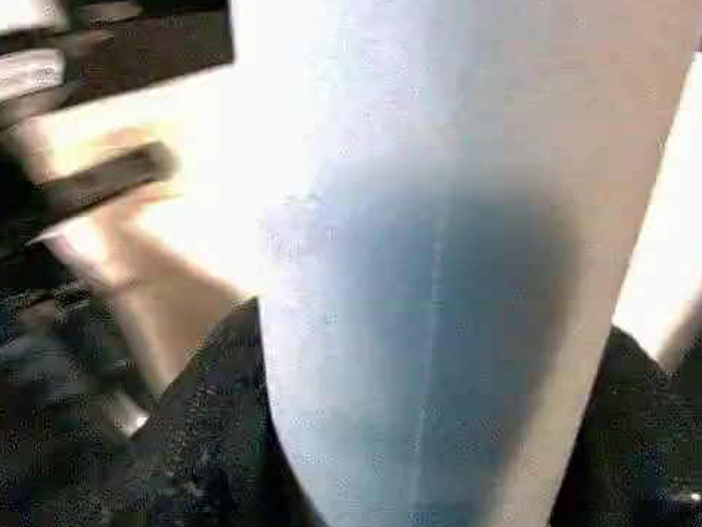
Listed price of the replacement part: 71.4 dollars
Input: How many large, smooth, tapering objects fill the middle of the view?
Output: There is one.
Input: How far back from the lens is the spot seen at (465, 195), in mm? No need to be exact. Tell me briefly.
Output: Close to 49 millimetres.
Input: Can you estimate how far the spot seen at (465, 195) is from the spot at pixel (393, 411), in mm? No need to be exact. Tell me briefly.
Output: Just about 24 millimetres.
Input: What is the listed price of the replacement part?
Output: 71.4 dollars
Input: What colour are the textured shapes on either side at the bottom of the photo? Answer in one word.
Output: Black
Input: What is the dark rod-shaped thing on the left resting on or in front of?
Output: A brightly lit tan surface
